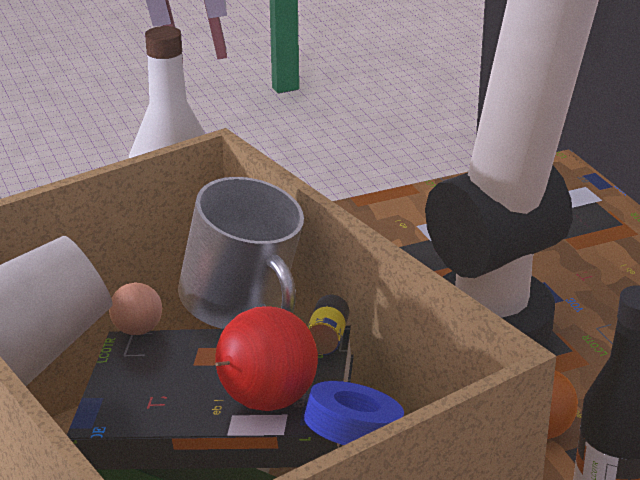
I'm wondering how far the ball near (135, 309) is from the battery near (328, 323). Report lengths in millimetres.

~149 mm

depth from camera for the book near (189, 408)
Report lengths in millimetres.

~905 mm

Let me know the depth of the battery near (328, 323). Report lengths in millimetres.

~927 mm

